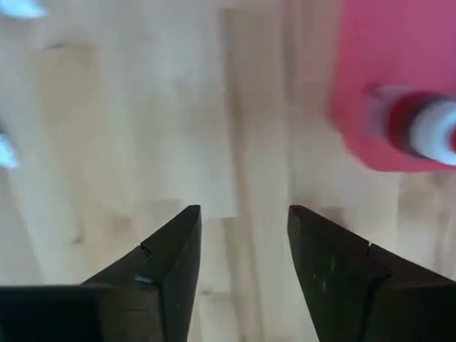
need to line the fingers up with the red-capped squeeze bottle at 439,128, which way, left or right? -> Right
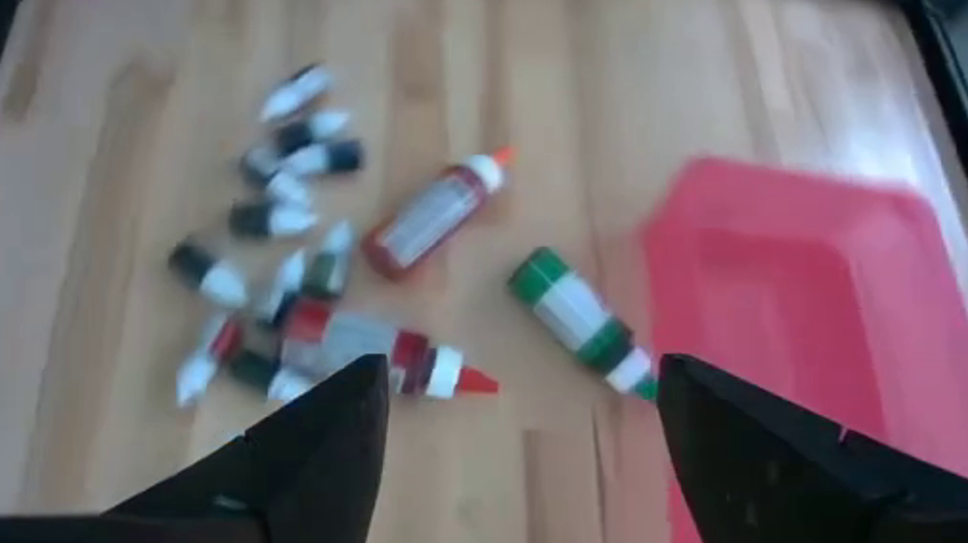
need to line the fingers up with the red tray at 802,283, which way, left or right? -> Right
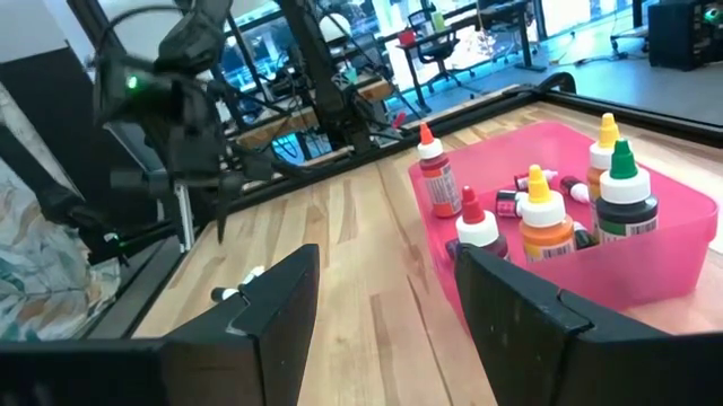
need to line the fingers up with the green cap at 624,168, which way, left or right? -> Right
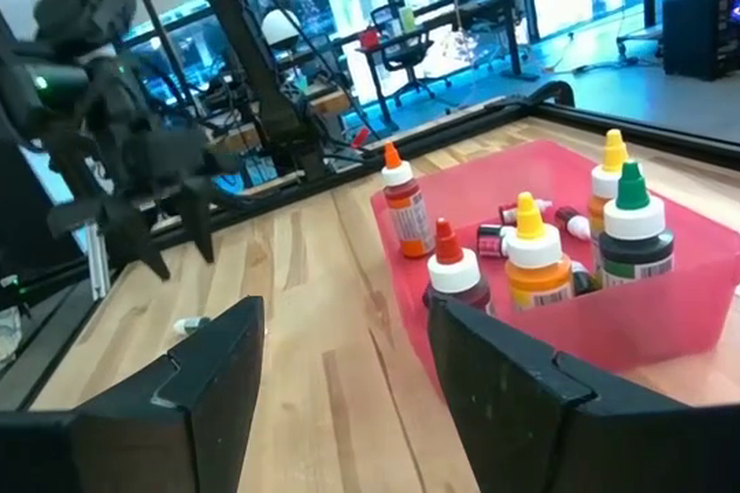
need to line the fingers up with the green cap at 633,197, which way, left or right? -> Right
